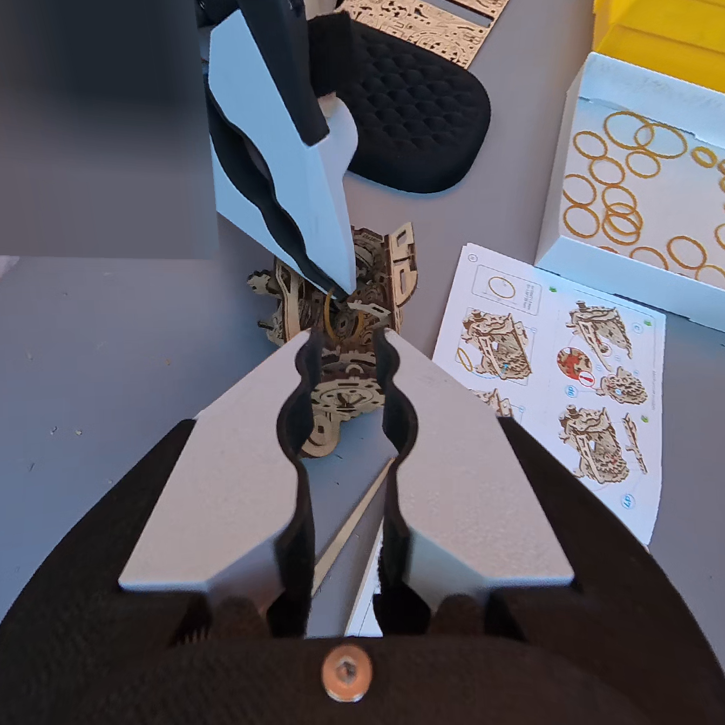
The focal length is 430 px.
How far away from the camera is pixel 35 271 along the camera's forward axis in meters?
0.255

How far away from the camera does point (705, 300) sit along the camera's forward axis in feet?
0.914

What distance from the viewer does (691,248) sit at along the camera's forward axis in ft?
1.057

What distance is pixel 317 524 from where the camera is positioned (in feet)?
0.728

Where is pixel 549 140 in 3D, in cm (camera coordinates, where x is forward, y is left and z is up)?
(34.8, -14.6, 17.3)

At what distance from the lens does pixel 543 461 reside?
0.277 ft

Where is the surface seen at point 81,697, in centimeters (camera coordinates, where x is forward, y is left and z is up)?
(5.0, 3.3, -4.0)

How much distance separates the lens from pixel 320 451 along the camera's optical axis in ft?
0.700

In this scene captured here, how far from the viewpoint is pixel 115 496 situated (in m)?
0.076

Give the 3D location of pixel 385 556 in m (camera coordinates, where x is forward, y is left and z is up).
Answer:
(0.080, -0.004, -0.037)

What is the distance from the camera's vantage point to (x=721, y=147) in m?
0.367

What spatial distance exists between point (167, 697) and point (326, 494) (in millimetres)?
184

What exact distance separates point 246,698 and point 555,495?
0.188 feet

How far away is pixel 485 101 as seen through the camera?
33.1 centimetres
